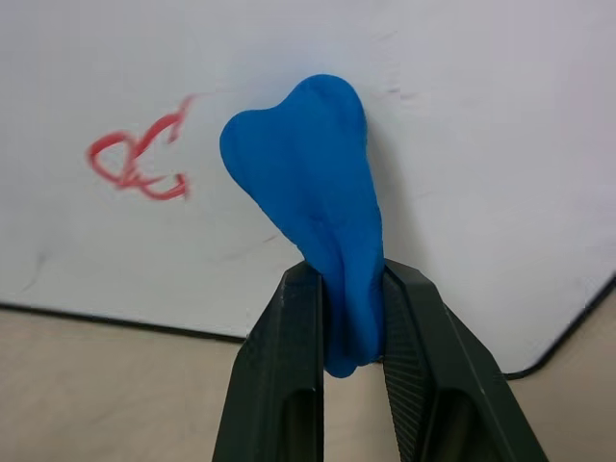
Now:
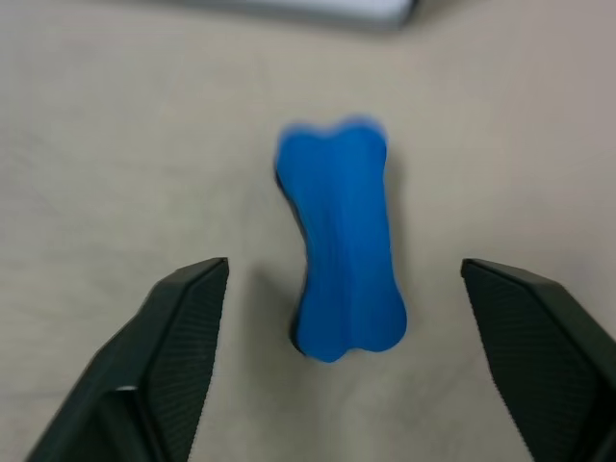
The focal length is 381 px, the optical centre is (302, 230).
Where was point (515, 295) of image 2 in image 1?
on the gripper
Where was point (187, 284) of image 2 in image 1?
on the gripper
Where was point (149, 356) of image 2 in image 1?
on the gripper
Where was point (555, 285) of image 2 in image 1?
on the gripper
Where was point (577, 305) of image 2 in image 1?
on the gripper
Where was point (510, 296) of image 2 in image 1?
on the gripper
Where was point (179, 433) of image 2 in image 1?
on the gripper
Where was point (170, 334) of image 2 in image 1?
on the gripper
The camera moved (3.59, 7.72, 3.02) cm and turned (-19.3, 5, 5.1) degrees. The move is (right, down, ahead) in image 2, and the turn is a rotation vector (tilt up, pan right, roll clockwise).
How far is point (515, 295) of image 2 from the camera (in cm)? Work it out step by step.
In image 1: it moves with the camera, so can't triangulate
Depth ≈ 7.6 cm
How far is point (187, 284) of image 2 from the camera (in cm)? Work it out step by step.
In image 1: it moves with the camera, so can't triangulate
Depth ≈ 7.4 cm
